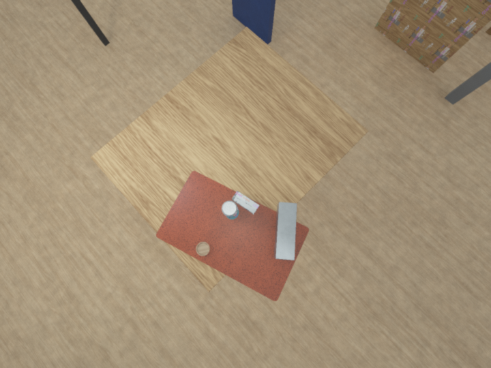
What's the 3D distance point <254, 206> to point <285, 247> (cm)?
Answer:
18.8 cm
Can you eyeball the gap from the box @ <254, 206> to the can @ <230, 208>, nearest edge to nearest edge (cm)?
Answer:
1.4 cm
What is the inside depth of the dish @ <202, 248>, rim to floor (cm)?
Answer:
0.6 cm
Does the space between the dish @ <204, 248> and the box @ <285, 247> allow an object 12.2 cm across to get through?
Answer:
Yes
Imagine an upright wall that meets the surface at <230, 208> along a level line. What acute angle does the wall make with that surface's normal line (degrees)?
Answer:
0°
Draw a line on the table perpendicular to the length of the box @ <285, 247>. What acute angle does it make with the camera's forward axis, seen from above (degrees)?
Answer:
85°
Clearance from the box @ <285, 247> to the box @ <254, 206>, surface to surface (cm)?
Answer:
6.9 cm
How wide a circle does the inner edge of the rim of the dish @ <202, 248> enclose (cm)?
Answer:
4.6 cm
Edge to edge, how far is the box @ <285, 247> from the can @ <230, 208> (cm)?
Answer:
14.5 cm
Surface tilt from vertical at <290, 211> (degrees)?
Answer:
90°
